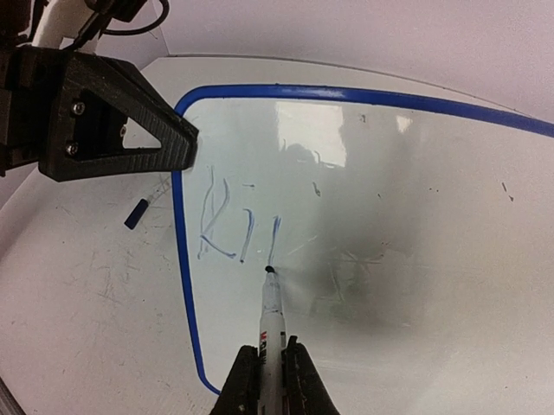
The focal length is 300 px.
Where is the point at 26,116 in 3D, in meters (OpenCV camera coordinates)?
(-0.117, -0.044, 0.105)

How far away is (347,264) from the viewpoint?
0.137 metres

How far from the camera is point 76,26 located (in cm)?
11.8

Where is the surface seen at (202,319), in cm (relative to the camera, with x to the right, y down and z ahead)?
(-4.1, 6.8, 17.0)

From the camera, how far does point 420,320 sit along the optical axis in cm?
13.9

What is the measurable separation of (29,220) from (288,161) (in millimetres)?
473

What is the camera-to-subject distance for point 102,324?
26.3 centimetres

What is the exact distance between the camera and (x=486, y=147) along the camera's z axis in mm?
104

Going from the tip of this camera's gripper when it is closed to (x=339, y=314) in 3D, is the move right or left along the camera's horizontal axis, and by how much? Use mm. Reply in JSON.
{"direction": "right", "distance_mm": 34}

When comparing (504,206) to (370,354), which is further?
(370,354)

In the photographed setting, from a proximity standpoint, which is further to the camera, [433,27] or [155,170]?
[433,27]

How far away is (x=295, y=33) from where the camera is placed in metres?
0.541

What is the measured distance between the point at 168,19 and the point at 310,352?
2.609 feet

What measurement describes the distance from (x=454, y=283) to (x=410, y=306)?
26 mm

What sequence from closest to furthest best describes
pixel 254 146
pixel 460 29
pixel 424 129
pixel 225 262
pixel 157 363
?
1. pixel 424 129
2. pixel 254 146
3. pixel 225 262
4. pixel 157 363
5. pixel 460 29

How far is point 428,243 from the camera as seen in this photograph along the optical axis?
125 millimetres

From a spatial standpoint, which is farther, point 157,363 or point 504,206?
point 157,363

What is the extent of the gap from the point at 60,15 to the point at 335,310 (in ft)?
0.703

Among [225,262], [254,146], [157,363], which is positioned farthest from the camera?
[157,363]

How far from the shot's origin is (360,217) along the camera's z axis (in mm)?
128

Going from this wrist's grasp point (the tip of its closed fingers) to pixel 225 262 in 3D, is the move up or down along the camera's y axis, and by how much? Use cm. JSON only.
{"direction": "up", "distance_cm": 2.3}

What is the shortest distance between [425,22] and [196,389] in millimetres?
612

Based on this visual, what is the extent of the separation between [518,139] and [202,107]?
0.474ft

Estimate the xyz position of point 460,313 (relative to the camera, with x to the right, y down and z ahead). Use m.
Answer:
(0.103, 0.057, 0.133)

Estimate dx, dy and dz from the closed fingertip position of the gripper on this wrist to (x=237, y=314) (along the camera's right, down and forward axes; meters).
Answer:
(-0.021, 0.009, 0.067)

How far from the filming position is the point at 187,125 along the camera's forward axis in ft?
0.432

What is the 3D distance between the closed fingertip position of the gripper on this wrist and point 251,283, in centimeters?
6.0
